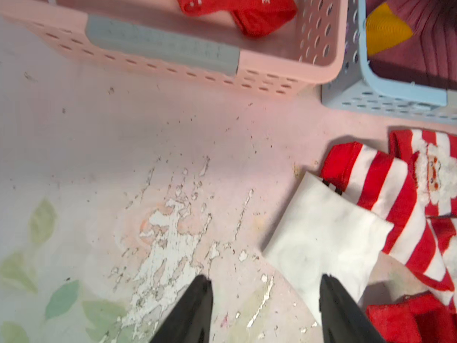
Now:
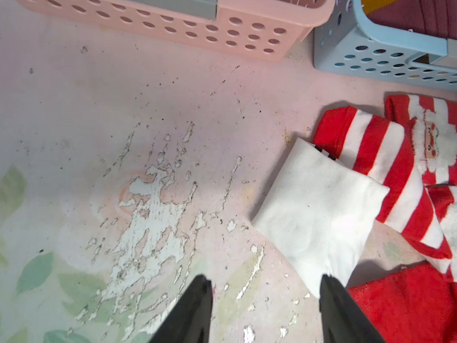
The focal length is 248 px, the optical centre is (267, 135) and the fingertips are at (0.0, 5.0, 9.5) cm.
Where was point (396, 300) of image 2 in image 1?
[400, 328]
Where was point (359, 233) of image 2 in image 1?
[365, 266]
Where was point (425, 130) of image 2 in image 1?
[428, 164]
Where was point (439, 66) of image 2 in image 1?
[439, 111]
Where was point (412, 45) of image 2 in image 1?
[414, 97]
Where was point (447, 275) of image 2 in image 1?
[450, 306]
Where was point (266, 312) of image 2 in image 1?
[275, 340]
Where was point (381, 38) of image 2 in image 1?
[385, 91]
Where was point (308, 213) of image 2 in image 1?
[316, 246]
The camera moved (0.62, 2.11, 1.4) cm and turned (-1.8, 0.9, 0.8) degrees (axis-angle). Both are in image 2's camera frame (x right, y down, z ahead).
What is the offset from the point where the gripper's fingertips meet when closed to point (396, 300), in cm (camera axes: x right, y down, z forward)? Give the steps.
Same point in image 1: (400, 328)
Lens distortion: small, but non-square pixels can throw off triangulation
Depth by eye ≈ 20.7 cm
Right of the camera ≈ 10.9 cm
Down from the camera ≈ 12.9 cm
From the fingertips = (right, down, depth) - fingertips = (10.9, 12.9, 20.7) - (0.0, 5.0, 9.5) = (10.9, 7.9, 11.2) cm
Between the fingers? no
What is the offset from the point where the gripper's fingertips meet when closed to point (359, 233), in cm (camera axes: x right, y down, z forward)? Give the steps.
Same point in image 1: (365, 266)
Lens distortion: small, but non-square pixels can throw off triangulation
Depth by eye ≈ 19.4 cm
Right of the camera ≈ 7.3 cm
Down from the camera ≈ 7.2 cm
From the fingertips = (right, down, depth) - fingertips = (7.3, 7.2, 19.4) - (0.0, 5.0, 9.5) = (7.3, 2.2, 9.9) cm
Between the fingers? no
